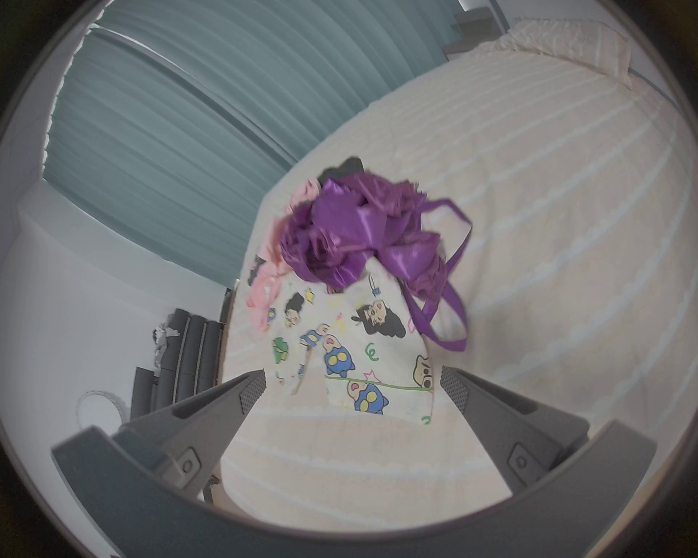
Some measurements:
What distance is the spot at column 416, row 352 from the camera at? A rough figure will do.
~0.20 m
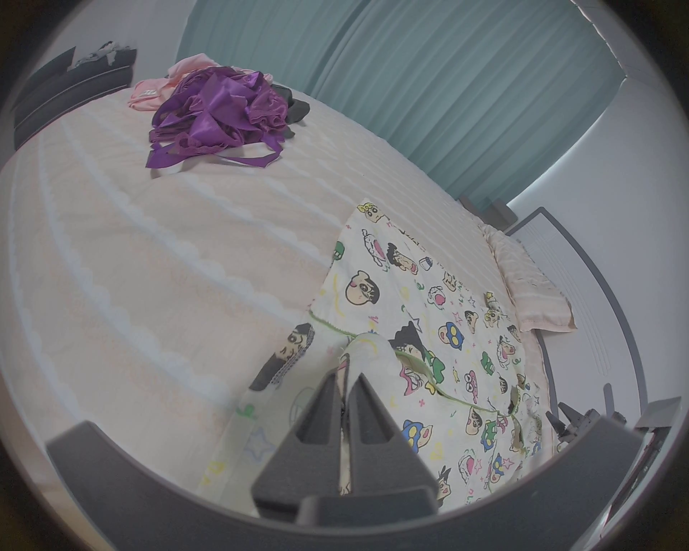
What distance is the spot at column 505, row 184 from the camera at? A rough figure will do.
~1.11 m
